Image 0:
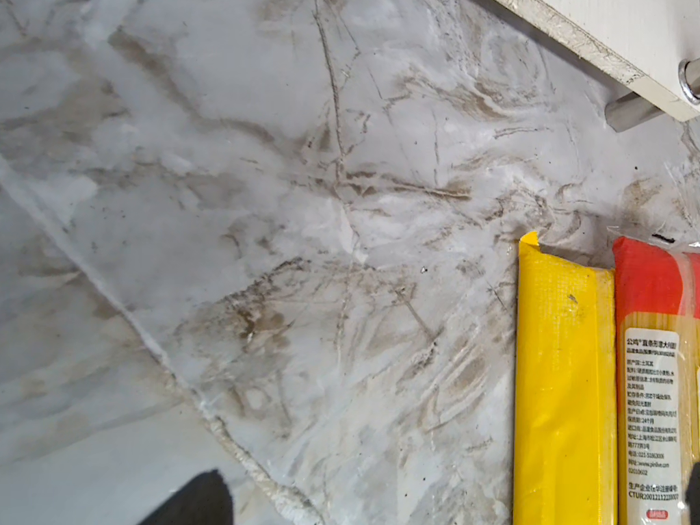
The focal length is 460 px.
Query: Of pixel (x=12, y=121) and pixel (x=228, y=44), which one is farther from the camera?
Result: Pixel (x=228, y=44) sits farther back.
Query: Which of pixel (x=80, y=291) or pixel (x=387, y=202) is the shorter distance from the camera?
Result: I'd say pixel (x=80, y=291).
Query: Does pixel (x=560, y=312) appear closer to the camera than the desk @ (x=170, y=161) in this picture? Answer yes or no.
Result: No
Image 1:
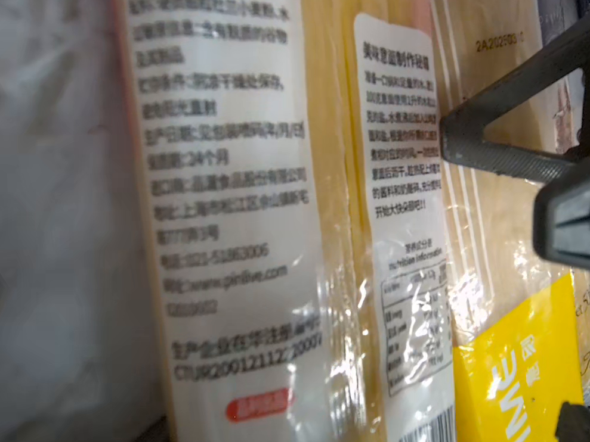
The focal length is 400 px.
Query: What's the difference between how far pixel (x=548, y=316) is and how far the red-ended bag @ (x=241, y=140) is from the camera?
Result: My estimate is 84 mm.
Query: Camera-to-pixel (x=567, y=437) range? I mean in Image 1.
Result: I'd say 81 mm.
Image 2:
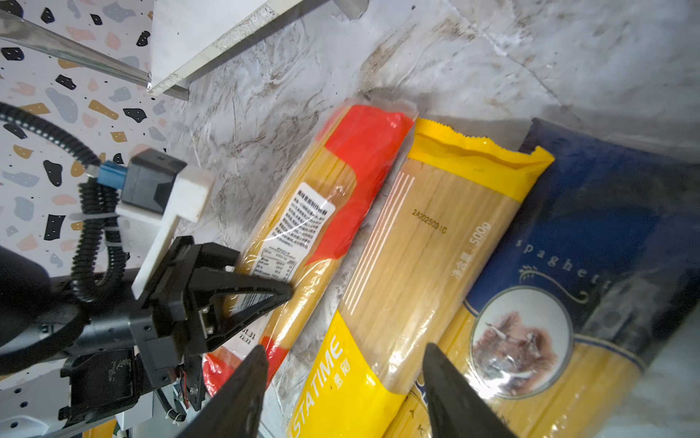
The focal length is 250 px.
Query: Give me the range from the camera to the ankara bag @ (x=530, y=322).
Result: It's roughly 119 mm from the lens.
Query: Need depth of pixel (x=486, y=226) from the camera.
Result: Maybe 129 mm.
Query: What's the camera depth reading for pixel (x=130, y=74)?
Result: About 447 mm.
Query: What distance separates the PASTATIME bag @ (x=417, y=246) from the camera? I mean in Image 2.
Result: I'd estimate 156 mm.
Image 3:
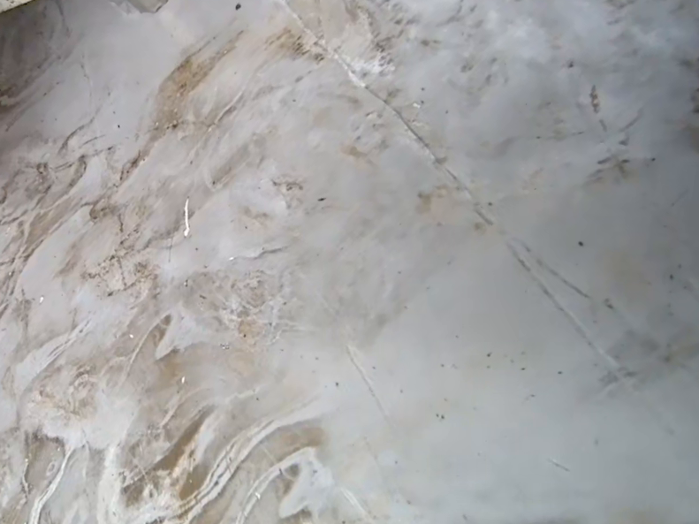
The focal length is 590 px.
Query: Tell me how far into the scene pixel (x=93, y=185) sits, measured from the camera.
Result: 324 mm.
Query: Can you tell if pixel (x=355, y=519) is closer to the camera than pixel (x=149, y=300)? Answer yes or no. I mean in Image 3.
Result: Yes
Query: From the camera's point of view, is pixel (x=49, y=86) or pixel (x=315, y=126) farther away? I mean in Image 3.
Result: Pixel (x=49, y=86) lies farther out.
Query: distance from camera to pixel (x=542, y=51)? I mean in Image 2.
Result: Somewhere near 145 mm.
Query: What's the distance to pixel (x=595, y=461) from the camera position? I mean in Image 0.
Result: Maybe 247 mm.
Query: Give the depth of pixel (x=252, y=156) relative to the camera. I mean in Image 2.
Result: 344 mm.
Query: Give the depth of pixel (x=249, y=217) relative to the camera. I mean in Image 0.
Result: Estimated at 223 mm.
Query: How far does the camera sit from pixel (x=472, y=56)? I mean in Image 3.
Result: Its depth is about 261 mm.
